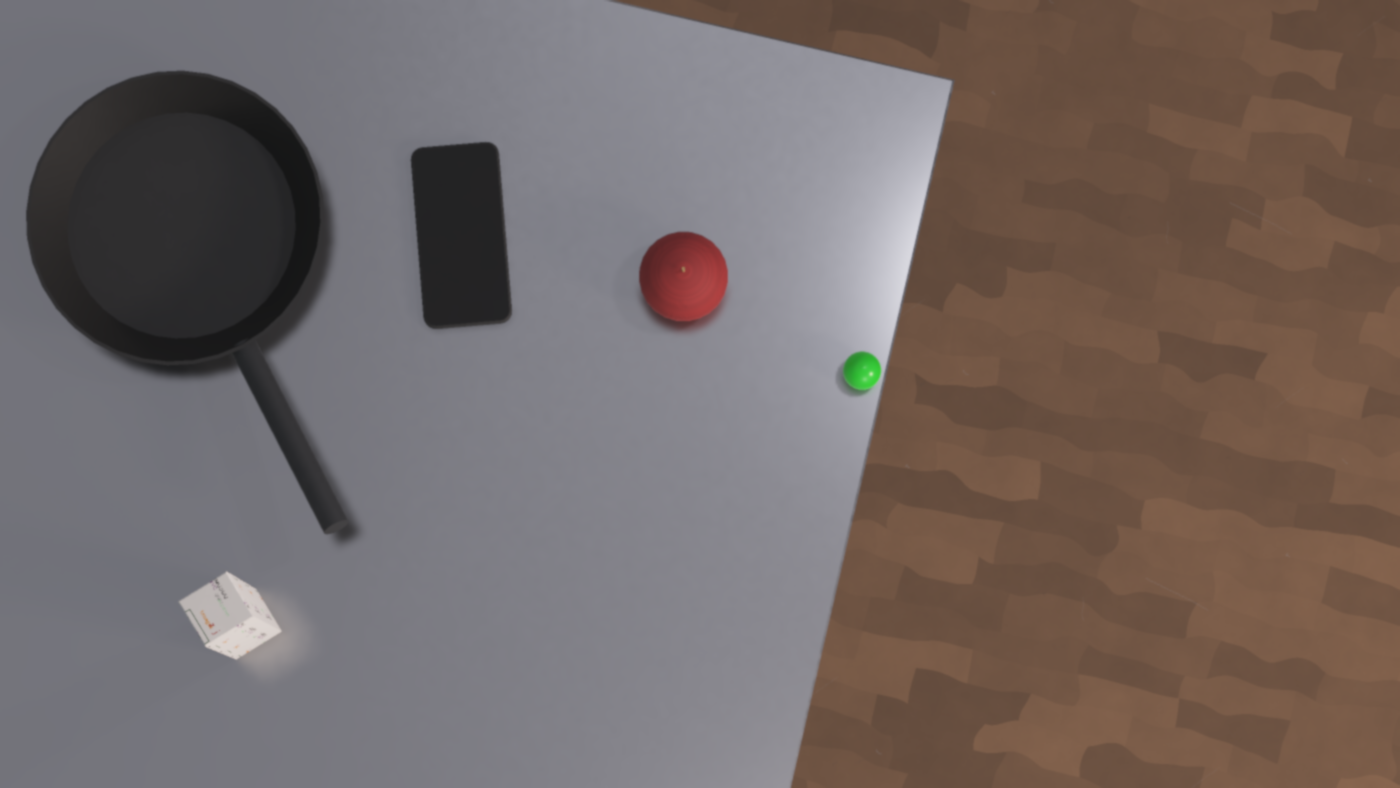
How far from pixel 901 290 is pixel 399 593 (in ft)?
1.561

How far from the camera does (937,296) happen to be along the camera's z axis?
3.928 m

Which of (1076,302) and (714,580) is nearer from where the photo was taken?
(714,580)

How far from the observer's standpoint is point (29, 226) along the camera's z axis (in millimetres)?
3216

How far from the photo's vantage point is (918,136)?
3272mm

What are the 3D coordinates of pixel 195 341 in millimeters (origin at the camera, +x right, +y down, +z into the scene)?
(-409, -43, 3240)

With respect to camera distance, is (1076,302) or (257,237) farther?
(1076,302)

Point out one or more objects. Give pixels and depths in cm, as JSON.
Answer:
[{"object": "pan", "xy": [183, 234], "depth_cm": 325.7}, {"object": "box", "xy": [229, 616], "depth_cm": 301.8}]

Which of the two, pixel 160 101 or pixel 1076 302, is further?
pixel 1076 302

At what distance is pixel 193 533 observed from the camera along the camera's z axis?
3.234 meters

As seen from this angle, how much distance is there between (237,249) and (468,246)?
0.188 meters

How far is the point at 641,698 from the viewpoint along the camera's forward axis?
10.564 feet

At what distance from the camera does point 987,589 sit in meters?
3.896

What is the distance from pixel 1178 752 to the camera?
387.8 cm

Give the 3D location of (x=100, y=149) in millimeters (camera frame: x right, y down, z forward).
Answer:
(-489, -200, 3265)

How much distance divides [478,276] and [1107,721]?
94.9 centimetres

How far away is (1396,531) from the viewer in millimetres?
3903

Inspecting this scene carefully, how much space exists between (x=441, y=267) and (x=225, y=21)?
272mm
